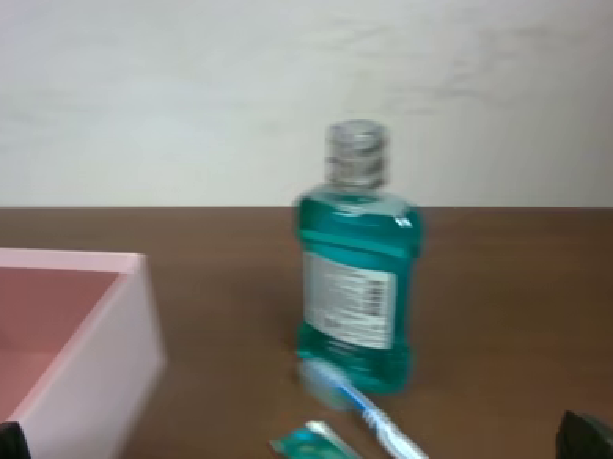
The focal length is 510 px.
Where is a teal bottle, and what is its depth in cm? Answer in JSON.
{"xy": [357, 264], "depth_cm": 30.1}
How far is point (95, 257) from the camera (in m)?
0.346
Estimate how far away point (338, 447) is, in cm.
29.6
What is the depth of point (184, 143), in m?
0.613
